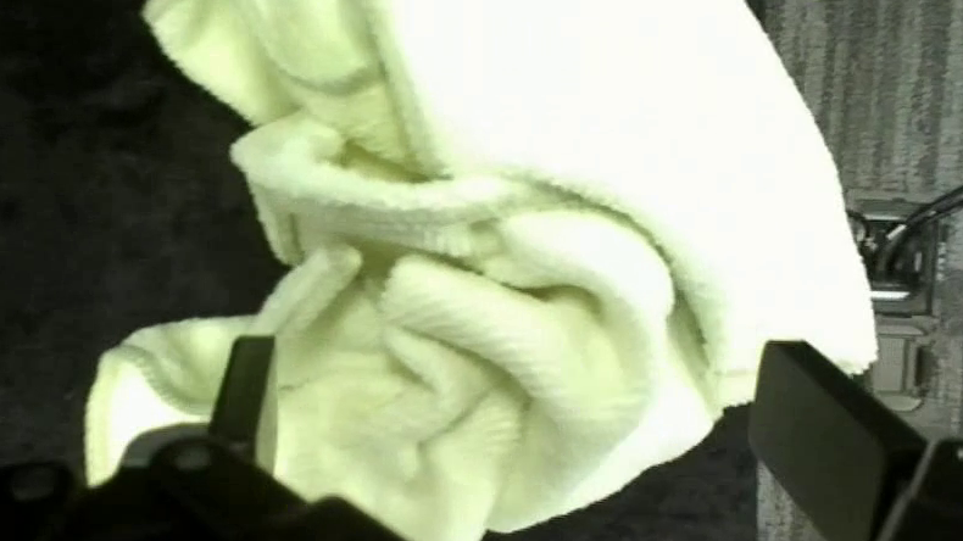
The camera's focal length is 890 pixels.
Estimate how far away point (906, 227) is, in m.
1.299
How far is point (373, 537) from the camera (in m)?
0.091
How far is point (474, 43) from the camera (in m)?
0.188
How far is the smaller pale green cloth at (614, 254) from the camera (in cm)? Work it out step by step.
Physical size: about 14.5 cm
Edge pixels: (253, 202), (869, 291)
Size in pixels = sqrt((869 - 253)^2 + (291 - 202)^2) = 622 px
Depth = focal length * physical size / size in pixels = 890 * 14.5 / 622 = 20.7 cm
